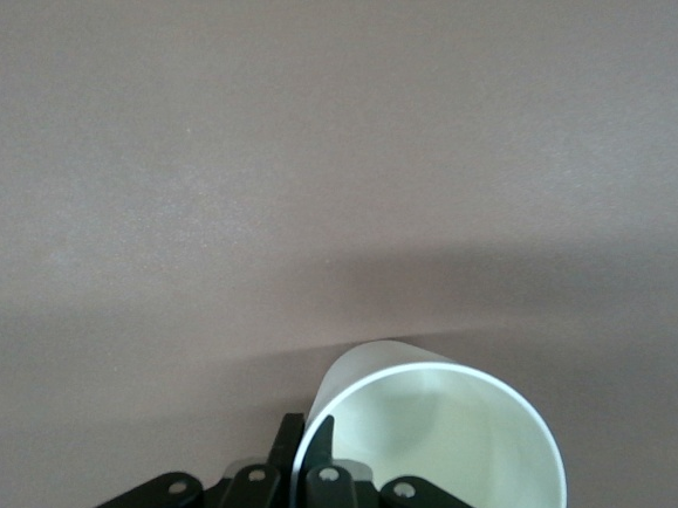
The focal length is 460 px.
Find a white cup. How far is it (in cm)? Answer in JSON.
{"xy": [415, 412], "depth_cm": 20.2}
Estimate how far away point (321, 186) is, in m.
0.197
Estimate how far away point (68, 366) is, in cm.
20.4
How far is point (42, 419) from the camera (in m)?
0.206
